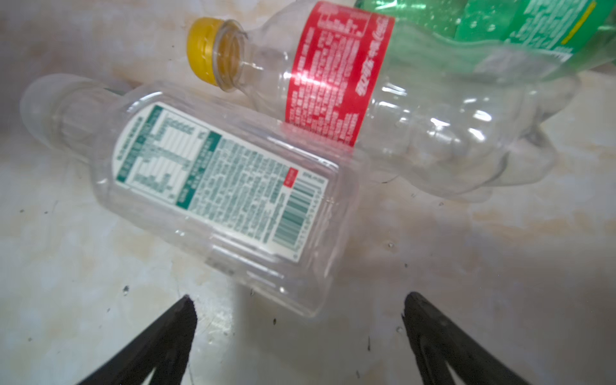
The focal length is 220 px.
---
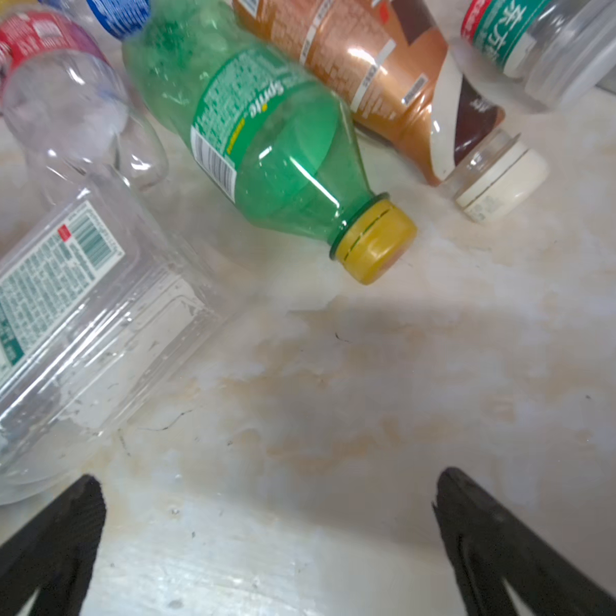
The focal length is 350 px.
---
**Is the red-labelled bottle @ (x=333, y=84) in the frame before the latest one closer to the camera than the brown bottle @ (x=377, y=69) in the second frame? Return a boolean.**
true

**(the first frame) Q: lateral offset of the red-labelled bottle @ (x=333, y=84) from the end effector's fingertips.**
right 1.4 cm

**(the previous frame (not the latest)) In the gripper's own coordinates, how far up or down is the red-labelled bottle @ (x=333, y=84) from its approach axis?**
up 8.2 cm

